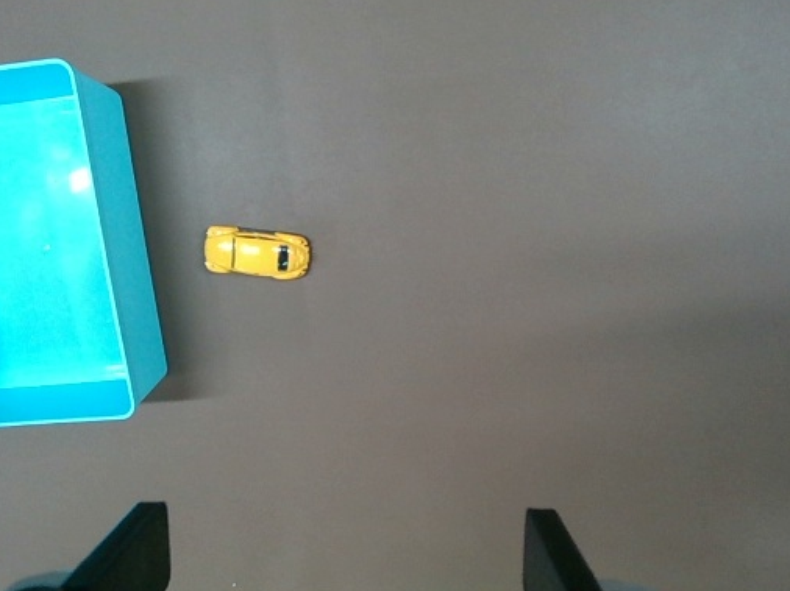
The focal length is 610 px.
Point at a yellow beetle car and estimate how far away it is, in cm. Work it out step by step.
Position in the image: (259, 251)
Endpoints: (203, 247), (310, 259)
Apparent size = sqrt((310 - 203)^2 + (259 - 247)^2) = 108 px
Real size ≈ 10.8 cm
Distance from the camera = focal length * real size / apparent size = 610 * 10.8 / 108 = 61.0 cm
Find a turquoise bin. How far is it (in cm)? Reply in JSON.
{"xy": [142, 307], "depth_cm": 59.1}
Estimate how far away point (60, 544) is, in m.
0.705
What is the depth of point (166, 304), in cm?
64.1
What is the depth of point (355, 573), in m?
0.690
